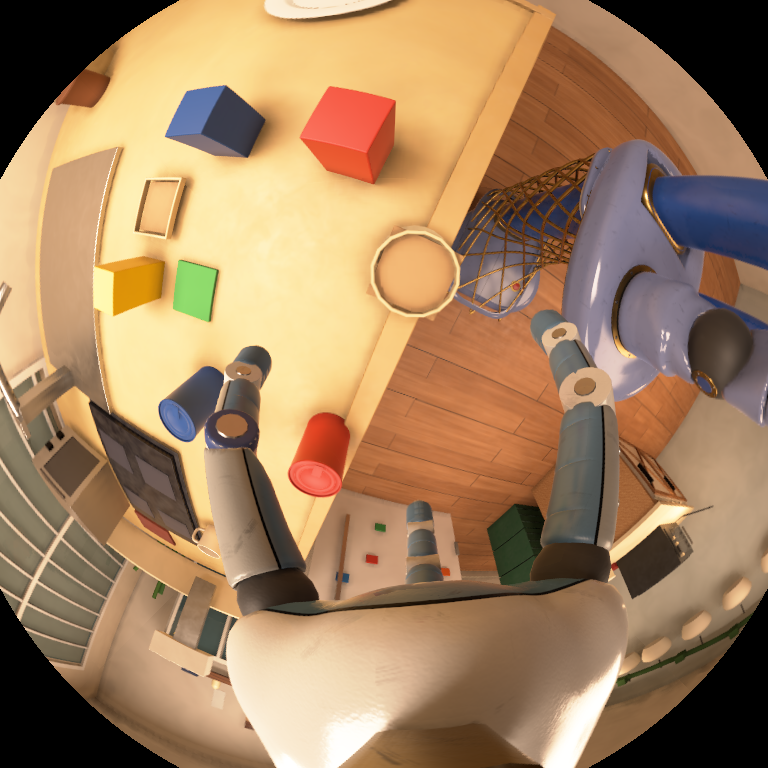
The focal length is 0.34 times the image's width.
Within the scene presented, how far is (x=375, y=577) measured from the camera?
1.33 m

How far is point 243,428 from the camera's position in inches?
2.78

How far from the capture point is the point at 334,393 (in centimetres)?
42.3

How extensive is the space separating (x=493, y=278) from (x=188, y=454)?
118.1 centimetres

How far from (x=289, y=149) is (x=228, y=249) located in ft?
0.57

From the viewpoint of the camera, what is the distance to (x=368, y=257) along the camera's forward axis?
32.4 centimetres

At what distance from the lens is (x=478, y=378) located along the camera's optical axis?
1426 mm

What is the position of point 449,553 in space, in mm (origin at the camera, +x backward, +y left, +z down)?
(-1664, -498, 1289)

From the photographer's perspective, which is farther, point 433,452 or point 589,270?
point 433,452

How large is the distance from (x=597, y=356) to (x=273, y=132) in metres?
0.59

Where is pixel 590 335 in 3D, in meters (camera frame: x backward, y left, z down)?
(-0.303, -0.310, -0.073)

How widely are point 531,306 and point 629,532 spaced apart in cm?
149.0

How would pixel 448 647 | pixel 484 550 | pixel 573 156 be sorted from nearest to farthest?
pixel 448 647 < pixel 573 156 < pixel 484 550

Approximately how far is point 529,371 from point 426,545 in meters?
1.53

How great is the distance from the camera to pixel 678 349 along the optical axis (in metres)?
0.17

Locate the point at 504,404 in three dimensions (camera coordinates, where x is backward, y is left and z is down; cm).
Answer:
(-150.5, -74.7, 12.7)

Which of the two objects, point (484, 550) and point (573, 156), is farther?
point (484, 550)

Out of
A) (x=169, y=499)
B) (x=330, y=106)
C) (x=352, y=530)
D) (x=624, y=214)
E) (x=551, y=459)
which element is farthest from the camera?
(x=551, y=459)

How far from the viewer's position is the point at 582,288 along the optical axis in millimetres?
291

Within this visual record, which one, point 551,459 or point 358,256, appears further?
point 551,459

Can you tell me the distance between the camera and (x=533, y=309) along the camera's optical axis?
1.22m

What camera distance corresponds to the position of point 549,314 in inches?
3.86

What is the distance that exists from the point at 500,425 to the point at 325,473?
149.9 cm
